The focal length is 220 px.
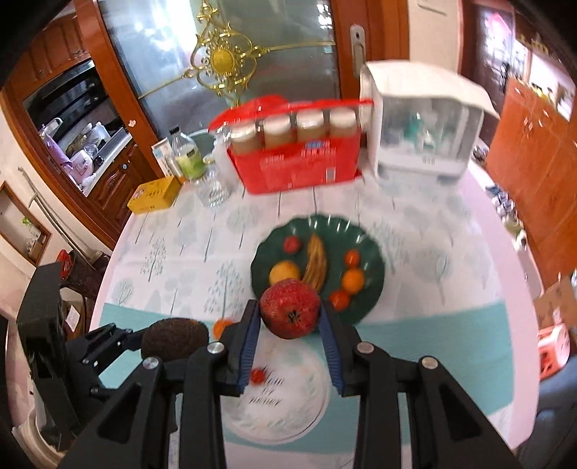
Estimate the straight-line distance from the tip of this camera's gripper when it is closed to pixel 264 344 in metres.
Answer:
0.26

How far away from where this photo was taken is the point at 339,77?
444mm

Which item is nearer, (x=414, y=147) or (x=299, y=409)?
(x=299, y=409)

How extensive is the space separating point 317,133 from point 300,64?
26.3 centimetres

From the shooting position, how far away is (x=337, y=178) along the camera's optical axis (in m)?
0.51

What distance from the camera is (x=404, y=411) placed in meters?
0.25

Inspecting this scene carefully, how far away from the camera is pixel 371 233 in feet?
1.43

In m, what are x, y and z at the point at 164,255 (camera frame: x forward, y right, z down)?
(0.495, -0.315, 0.020)

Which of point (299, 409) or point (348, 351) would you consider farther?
point (299, 409)

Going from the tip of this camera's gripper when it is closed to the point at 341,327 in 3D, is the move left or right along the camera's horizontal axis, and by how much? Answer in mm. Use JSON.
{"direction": "right", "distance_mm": 23}

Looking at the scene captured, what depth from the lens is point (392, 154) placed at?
15.91 inches

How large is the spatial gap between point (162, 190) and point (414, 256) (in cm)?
69.2

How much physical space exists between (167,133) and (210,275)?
1.724 feet

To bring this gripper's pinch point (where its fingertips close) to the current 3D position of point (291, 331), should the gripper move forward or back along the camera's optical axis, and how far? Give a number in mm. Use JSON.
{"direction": "back", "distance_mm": 19}

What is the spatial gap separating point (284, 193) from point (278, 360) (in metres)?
0.38

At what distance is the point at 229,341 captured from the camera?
8.5cm

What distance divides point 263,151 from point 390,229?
31.0cm

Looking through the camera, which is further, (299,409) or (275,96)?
(275,96)

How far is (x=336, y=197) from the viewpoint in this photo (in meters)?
0.50

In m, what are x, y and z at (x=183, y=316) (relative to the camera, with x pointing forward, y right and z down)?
(0.402, -0.218, 0.140)

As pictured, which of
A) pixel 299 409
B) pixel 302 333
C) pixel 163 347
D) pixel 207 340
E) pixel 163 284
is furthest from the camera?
pixel 163 284

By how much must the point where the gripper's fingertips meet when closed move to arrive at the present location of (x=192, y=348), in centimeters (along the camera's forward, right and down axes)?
(2.8, -8.2, 4.7)

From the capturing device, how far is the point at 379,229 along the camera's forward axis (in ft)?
1.43

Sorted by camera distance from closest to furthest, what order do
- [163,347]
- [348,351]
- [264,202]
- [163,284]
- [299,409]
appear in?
1. [348,351]
2. [163,347]
3. [299,409]
4. [163,284]
5. [264,202]

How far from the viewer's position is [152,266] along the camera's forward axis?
1.591 feet

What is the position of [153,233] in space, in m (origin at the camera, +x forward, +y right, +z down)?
(0.548, -0.392, -0.041)

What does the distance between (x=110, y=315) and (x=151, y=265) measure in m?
0.20
